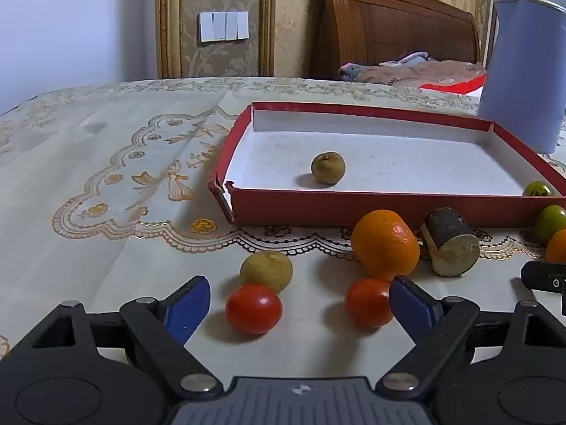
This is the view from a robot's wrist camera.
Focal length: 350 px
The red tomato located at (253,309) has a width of 3 cm.
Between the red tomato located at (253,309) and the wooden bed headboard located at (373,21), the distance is 147 cm.
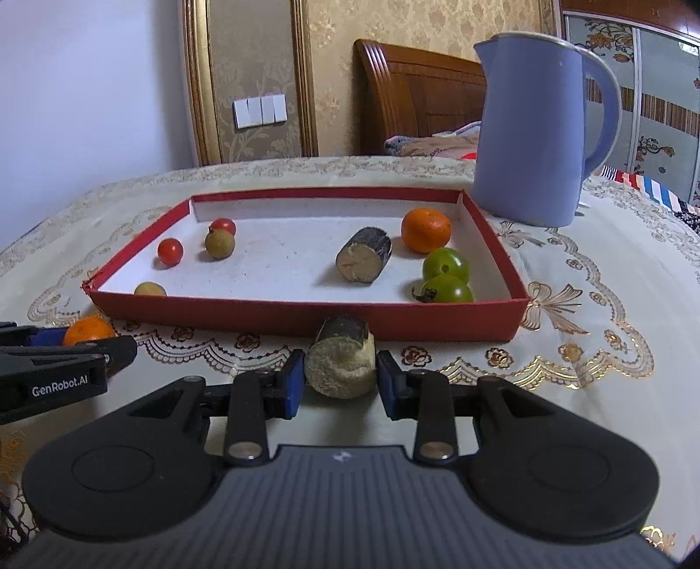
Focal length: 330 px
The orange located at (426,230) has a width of 4 cm.
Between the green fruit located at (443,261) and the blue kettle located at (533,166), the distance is 21 cm.
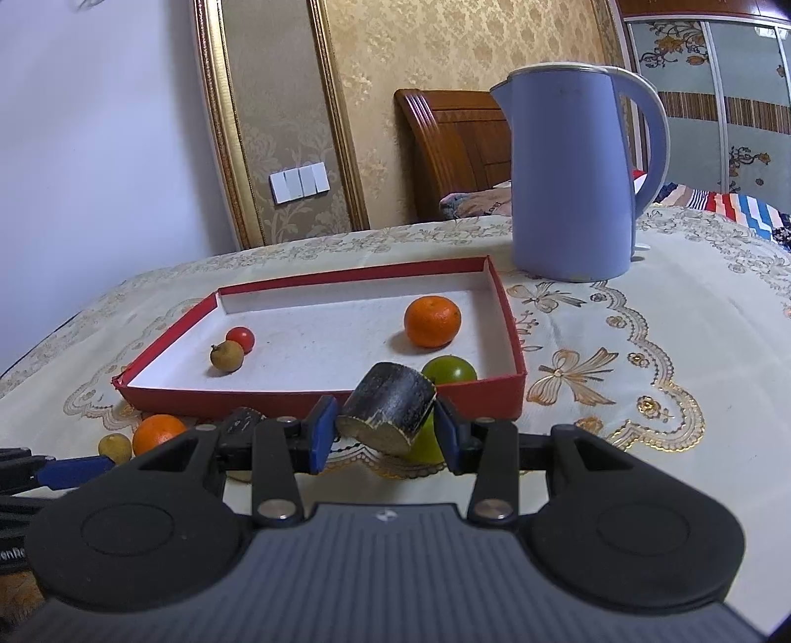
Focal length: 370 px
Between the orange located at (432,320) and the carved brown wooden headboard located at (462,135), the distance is 121 cm.
